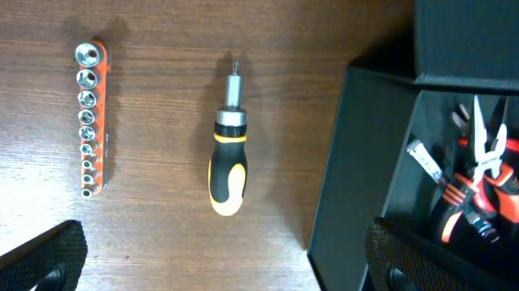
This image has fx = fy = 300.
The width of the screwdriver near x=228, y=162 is 2.4 cm.
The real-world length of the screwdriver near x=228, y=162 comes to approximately 10.7 cm.
